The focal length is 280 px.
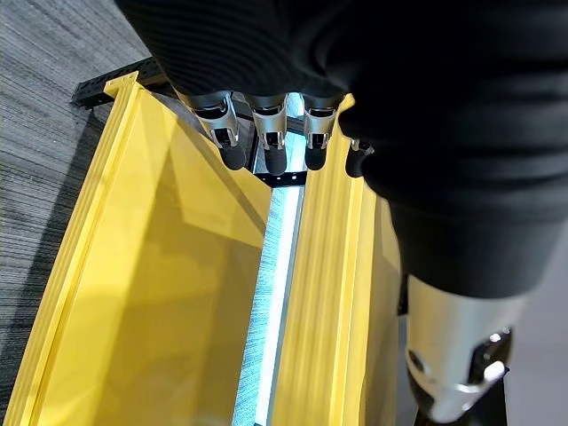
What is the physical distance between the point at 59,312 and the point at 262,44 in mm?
326

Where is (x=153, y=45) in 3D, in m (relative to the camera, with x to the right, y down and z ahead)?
(-0.035, -0.047, 0.072)

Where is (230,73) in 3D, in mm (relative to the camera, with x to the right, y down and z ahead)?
(-16, -42, 76)

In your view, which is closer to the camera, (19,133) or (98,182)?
(98,182)

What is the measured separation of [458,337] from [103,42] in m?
0.667

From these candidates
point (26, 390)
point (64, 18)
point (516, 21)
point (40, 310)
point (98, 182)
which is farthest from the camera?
point (64, 18)

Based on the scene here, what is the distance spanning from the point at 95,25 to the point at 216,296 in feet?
1.693

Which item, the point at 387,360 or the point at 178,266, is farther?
the point at 178,266

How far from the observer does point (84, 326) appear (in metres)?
0.291

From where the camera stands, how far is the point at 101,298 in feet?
1.007

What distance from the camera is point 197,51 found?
70mm

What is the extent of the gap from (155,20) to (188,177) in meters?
0.390

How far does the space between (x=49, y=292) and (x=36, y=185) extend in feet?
0.702

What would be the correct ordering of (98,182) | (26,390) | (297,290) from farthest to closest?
(98,182) > (26,390) > (297,290)

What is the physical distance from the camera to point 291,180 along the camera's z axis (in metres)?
0.711

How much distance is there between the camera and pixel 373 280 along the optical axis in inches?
7.48

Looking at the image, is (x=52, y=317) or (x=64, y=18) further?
(x=64, y=18)

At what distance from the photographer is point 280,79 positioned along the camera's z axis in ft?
0.250

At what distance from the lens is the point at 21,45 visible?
0.386 metres

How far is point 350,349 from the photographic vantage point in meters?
0.165

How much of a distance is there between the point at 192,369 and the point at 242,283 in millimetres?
179

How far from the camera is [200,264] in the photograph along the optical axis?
45.0 cm

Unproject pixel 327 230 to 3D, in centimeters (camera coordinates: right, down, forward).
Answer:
(2.5, 0.1, 18.5)
